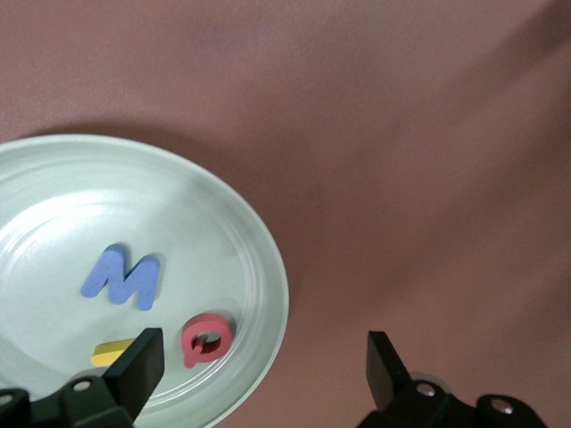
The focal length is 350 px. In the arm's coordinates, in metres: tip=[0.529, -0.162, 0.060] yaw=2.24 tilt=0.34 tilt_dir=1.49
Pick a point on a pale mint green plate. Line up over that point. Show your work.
Pale mint green plate: pixel (80, 193)
Where the gripper would land: (248, 288)
Error right in the picture ≈ -0.084 m
Error up in the picture ≈ 0.069 m
Picture right, in the arm's axes = (cos(yaw), sin(yaw)) = (cos(2.24), sin(2.24)) = (-0.620, 0.784)
Picture up, in the arm's axes = (-sin(yaw), cos(yaw)) = (-0.784, -0.620)
Move = error right * picture right + error up * picture up = -0.084 * (-0.620, 0.784) + 0.069 * (-0.784, -0.620) = (-0.002, -0.109) m
Goal = tip + move = (0.529, -0.162) + (-0.002, -0.109) = (0.527, -0.271) m
Distance to move = sqrt((-0.002)^2 + (-0.109)^2) = 0.109 m
Already lined up (within 0.02 m)? 0.109 >= 0.02, so no
